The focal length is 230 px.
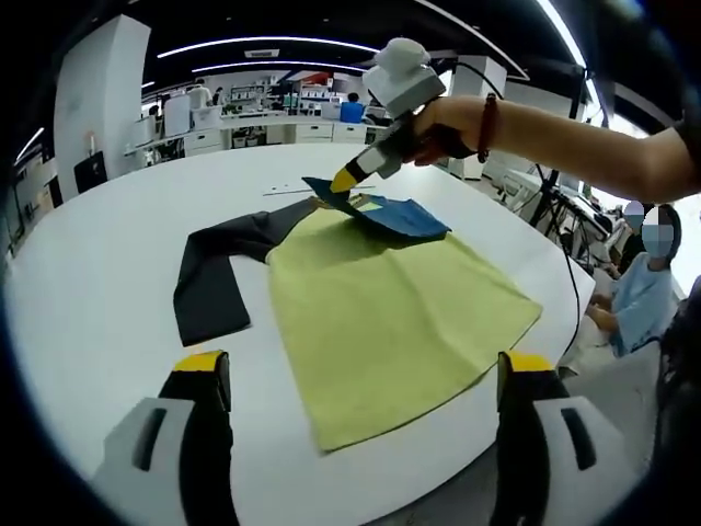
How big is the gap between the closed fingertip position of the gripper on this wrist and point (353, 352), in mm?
103

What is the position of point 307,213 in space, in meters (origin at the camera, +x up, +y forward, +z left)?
(0.082, 0.419, 0.100)

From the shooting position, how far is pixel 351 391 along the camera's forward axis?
0.18m

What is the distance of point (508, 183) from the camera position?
2.55 m

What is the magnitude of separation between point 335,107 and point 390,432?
10.078ft

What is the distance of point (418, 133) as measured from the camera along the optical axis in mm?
199

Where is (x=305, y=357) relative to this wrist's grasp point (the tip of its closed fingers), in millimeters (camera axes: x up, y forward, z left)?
(-47, 80, 51)

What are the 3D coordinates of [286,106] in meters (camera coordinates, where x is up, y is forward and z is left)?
(3.740, 4.668, 1.850)

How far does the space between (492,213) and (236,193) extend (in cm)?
70.2

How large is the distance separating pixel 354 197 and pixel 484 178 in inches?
203.82

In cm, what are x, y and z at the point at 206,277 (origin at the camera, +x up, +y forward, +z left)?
(-2.7, 25.6, 20.4)

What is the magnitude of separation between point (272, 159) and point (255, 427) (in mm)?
785

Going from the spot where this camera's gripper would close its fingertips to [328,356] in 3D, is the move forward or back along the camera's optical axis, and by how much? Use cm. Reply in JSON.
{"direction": "forward", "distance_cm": 8.5}

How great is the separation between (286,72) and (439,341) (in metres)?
7.29

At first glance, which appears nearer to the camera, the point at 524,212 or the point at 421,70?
the point at 421,70

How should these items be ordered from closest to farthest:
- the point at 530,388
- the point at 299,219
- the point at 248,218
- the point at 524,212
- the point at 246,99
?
the point at 530,388
the point at 248,218
the point at 299,219
the point at 524,212
the point at 246,99

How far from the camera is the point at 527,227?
582 millimetres

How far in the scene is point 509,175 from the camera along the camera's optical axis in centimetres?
199.0

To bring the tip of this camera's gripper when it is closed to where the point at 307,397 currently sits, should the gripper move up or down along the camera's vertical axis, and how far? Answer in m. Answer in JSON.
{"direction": "down", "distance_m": 0.073}

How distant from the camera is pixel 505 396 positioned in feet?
0.23

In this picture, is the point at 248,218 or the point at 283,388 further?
the point at 248,218

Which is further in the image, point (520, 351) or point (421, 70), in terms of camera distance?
point (520, 351)

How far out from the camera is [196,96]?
8.164 feet

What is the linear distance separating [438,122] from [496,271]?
11.40 inches

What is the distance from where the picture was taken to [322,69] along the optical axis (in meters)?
5.00

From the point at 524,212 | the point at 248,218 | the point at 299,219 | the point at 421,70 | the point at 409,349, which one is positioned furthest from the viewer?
the point at 524,212

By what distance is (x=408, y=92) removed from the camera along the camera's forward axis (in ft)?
0.56
